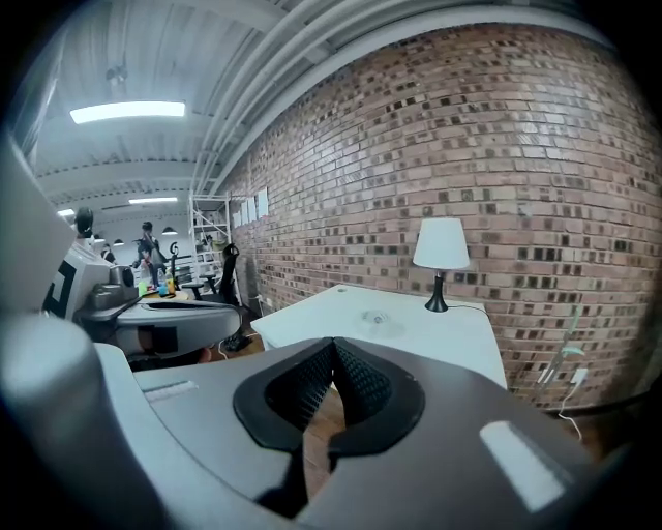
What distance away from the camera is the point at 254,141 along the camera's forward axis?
1.539m

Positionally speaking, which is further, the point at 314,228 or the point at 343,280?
the point at 314,228

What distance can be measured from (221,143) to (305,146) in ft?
5.683

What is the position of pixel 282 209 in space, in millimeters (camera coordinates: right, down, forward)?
(-444, -463, 1300)

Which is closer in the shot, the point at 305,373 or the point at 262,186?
the point at 305,373

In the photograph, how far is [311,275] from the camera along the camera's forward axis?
1179mm

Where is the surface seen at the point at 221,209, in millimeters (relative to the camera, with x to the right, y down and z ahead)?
(-2080, -981, 2473)

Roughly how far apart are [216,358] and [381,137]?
2.224m

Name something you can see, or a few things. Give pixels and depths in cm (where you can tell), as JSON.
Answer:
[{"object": "brick wall", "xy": [486, 144]}, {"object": "lamp", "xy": [440, 259], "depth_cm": 45.8}, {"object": "white table", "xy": [440, 336], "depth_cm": 39.7}]

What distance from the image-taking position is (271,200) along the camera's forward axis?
140.0 cm

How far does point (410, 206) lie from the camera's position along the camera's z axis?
0.672 metres

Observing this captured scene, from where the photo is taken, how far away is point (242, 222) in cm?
194.1

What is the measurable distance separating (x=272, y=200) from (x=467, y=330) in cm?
164.1

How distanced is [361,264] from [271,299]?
4.102ft

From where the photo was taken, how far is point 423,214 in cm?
64.1

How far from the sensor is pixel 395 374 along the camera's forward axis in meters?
0.056

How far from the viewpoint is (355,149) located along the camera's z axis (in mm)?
790

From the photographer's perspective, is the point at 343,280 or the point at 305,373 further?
the point at 343,280
